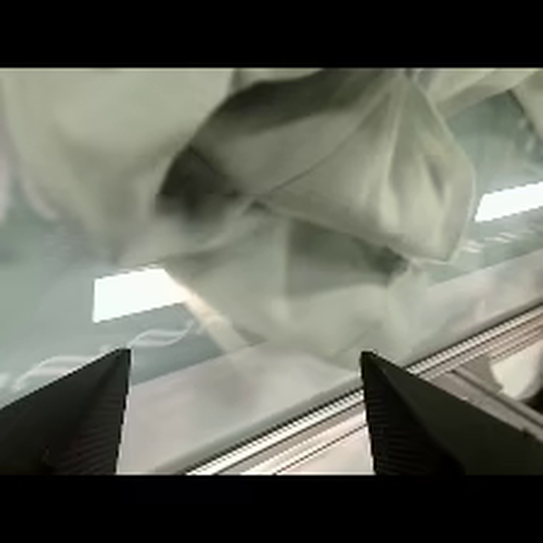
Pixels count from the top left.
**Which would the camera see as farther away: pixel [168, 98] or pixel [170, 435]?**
Pixel [170, 435] is deeper.

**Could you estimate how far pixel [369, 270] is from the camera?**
Somewhere near 11.7 inches.

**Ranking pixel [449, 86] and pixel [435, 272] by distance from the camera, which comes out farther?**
I think pixel [435, 272].

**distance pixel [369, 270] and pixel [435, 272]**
It comes to 2.5 inches.

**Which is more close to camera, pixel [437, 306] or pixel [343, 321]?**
Pixel [343, 321] sits closer.

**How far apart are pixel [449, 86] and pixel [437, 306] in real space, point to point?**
Roughly 5.5 inches in a straight line.

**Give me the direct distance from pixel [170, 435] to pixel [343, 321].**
My estimate is 4.1 inches.

